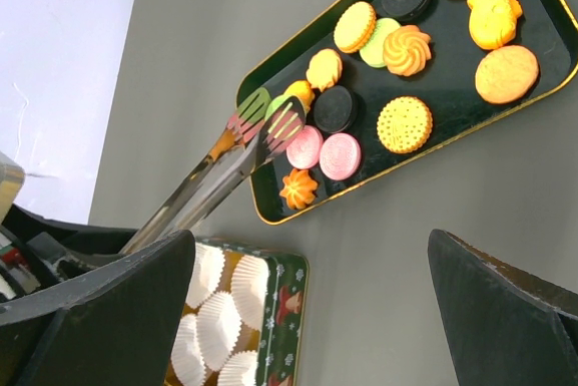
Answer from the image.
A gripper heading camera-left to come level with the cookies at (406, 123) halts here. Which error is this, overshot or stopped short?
overshot

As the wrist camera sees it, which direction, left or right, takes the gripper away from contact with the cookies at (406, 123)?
left

